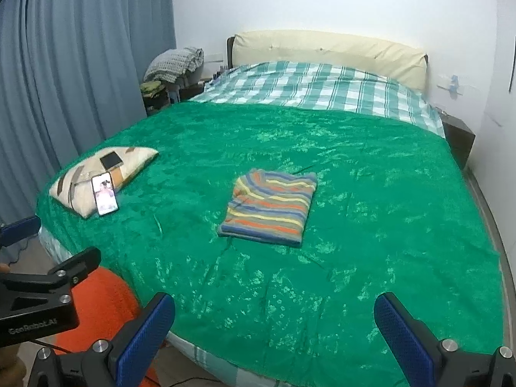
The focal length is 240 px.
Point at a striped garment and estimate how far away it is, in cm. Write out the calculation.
Location: (272, 206)
Opposite edges: (231, 198), (308, 211)
Size in pixels = sqrt((308 - 231)^2 + (211 - 198)^2) = 78 px
Real size: about 19.1 cm
Depth = focal length * real size / size in pixels = 240 * 19.1 / 78 = 58.8 cm
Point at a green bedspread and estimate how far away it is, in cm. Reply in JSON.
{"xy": [385, 200], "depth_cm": 58.4}
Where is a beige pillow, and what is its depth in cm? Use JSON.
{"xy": [82, 191], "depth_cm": 60.0}
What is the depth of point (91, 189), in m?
0.608
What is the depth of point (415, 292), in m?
0.394
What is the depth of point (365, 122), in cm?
103.5
